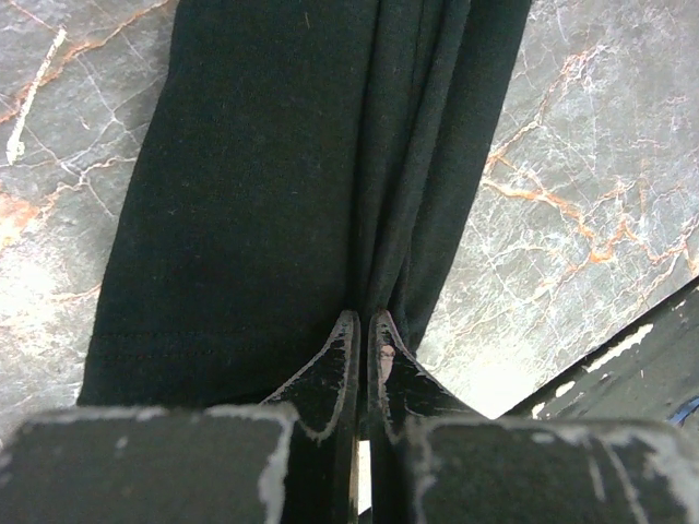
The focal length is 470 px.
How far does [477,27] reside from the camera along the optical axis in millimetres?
154

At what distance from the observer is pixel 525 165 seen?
177mm

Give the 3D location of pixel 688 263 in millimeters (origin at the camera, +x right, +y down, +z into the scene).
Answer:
(171, 1, 228)

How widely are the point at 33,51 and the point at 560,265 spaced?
187 millimetres

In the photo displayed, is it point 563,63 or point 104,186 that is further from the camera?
point 563,63

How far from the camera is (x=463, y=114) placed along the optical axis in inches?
6.15

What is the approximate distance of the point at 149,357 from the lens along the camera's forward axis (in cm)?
13.3

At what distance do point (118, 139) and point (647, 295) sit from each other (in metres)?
0.227

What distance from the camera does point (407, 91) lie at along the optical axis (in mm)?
149

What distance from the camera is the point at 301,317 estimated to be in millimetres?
148

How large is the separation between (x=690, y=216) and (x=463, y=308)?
140mm

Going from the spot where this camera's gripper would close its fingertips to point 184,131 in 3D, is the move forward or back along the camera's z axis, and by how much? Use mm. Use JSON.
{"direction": "back", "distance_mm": 22}

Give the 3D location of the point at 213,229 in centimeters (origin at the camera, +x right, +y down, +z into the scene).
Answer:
(-3.8, -0.9, 13.5)

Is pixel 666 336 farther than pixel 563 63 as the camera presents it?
Yes

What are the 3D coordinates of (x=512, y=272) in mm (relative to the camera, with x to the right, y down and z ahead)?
(64, 4, 182)

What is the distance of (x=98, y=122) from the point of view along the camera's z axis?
0.394 feet

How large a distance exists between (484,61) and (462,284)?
0.254 ft

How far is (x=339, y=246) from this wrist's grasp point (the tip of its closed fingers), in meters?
0.025

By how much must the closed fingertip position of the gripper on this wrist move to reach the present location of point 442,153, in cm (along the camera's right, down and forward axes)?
(2.6, -5.5, 0.7)

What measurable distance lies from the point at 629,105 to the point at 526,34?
0.063 m

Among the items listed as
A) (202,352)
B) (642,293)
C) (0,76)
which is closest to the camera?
(0,76)

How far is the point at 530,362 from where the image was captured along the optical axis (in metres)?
0.193

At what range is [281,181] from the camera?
14.0 cm

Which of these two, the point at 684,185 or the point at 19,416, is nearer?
the point at 19,416

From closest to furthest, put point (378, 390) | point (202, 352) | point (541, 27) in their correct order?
point (378, 390) → point (202, 352) → point (541, 27)

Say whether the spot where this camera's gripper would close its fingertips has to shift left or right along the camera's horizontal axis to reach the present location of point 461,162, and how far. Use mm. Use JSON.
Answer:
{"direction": "right", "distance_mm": 33}

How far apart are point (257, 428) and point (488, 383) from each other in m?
0.168
